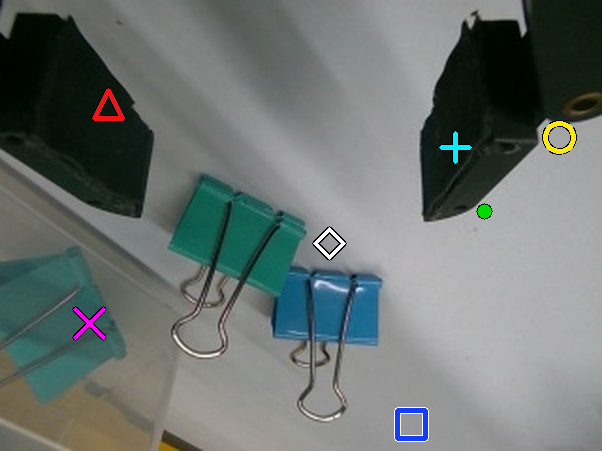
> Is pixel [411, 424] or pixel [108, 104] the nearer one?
Pixel [108, 104].
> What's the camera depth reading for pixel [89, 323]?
0.134 m.
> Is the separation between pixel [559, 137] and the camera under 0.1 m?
No.
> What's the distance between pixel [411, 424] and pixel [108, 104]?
0.211 m.
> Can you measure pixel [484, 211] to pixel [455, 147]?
0.099 m.
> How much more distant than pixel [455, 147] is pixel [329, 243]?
0.091 m.
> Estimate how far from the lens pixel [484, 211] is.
0.159 m.
